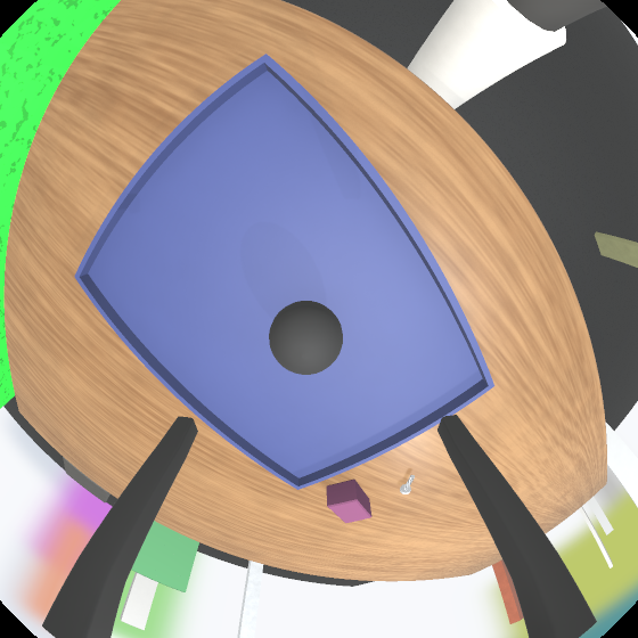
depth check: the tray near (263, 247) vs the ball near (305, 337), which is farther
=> tray
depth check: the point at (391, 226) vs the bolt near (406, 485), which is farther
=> bolt near (406, 485)
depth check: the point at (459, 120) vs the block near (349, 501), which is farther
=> block near (349, 501)
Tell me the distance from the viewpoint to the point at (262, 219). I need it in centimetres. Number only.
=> 13.7
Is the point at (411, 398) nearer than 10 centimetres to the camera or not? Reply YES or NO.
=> NO
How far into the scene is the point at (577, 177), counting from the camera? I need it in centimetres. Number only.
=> 83.4
